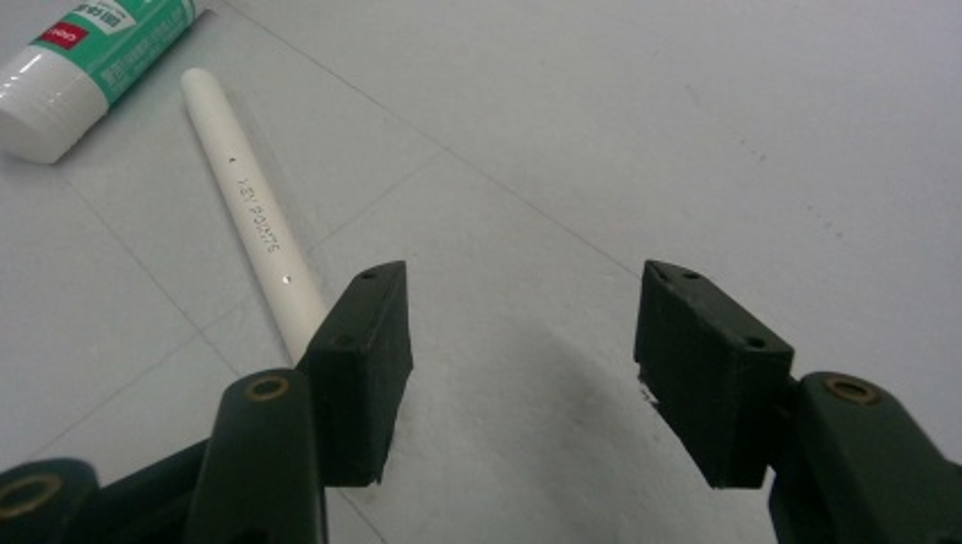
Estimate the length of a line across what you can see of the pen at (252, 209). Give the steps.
Actual span ≈ 1.3 cm
Opposite edges: (233, 218), (274, 201)
Span in pixels = √((274 − 233)² + (218 − 201)²) = 44 px
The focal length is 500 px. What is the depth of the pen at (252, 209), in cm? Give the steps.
Depth = focal length × actual span / span in pixels = 500 × 1.3 / 44 = 14.8 cm
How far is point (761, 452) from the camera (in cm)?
6.8
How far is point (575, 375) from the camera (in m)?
0.126
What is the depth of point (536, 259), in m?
0.144
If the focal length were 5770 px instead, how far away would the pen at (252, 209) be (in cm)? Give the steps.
Depth = focal length × actual span / span in pixels = 5770 × 1.3 / 44 = 170.5 cm
